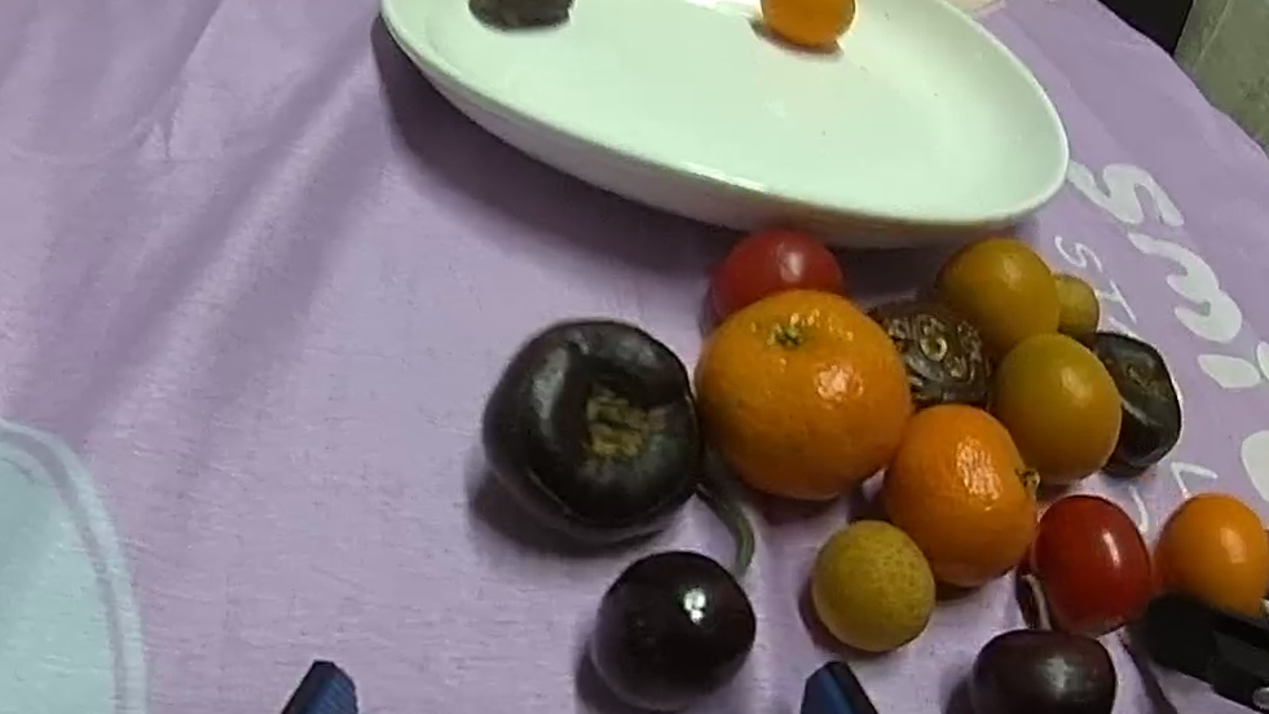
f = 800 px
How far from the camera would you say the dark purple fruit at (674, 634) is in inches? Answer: 4.7
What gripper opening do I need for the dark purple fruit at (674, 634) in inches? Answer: 1.0
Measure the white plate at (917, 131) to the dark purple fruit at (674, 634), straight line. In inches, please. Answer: 9.5
